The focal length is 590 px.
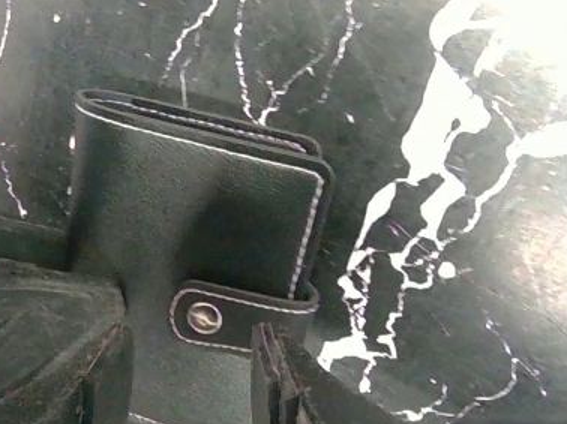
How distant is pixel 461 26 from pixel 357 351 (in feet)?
0.318

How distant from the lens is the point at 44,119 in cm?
18.5

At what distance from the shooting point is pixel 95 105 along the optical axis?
164mm

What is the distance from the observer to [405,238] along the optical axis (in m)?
0.172

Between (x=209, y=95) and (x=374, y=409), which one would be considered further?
(x=209, y=95)

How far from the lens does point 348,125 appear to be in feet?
0.544

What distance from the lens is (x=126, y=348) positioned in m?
0.134

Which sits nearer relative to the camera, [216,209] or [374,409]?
[374,409]

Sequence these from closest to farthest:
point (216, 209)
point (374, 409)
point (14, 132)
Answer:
point (374, 409), point (216, 209), point (14, 132)

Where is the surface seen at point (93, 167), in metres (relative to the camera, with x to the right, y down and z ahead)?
(-0.053, -0.013, 0.164)

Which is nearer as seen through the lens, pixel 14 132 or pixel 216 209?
pixel 216 209

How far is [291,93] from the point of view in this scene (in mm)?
167

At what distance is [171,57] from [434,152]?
77 mm

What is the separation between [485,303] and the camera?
0.566ft

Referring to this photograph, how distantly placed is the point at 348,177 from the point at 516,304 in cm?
5.9

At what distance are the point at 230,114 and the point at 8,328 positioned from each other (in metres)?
0.085

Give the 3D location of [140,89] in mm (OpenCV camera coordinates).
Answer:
(-43, -36, 175)

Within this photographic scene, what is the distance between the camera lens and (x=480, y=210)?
165mm

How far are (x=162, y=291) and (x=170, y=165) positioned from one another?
0.126 feet

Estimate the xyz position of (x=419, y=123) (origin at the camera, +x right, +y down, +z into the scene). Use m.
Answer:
(0.035, -0.023, 0.162)

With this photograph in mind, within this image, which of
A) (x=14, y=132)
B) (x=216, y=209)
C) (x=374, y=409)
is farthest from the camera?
(x=14, y=132)

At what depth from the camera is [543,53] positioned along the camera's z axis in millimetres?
151
